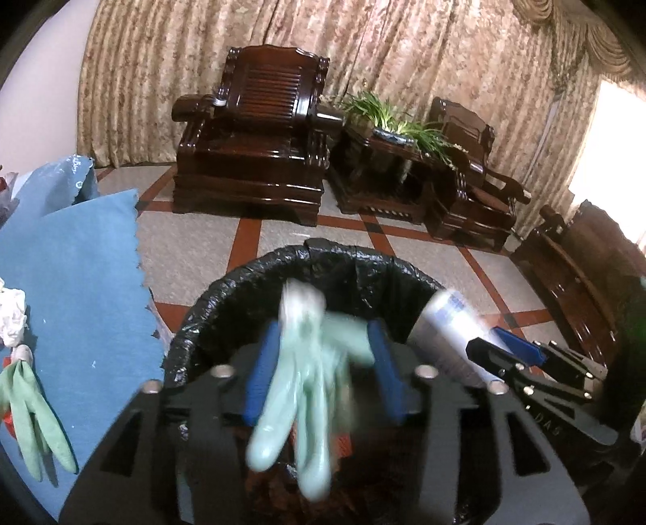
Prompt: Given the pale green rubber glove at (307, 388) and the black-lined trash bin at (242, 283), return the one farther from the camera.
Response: The black-lined trash bin

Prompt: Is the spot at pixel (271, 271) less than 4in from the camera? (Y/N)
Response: N

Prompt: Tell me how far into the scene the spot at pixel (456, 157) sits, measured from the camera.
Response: 54.4in

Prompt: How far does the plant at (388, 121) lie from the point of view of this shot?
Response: 52.8in

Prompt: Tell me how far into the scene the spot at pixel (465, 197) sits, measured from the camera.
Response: 55.3in

